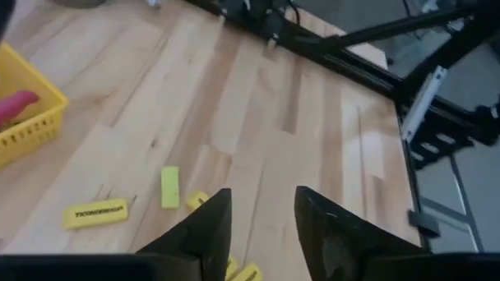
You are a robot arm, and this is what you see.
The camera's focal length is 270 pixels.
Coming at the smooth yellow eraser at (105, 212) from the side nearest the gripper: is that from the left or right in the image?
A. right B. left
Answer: A. right
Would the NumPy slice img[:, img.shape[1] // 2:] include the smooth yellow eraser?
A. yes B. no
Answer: B. no
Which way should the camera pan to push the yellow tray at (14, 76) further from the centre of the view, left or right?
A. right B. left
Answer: A. right
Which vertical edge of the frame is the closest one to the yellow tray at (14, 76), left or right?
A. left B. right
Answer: A. left
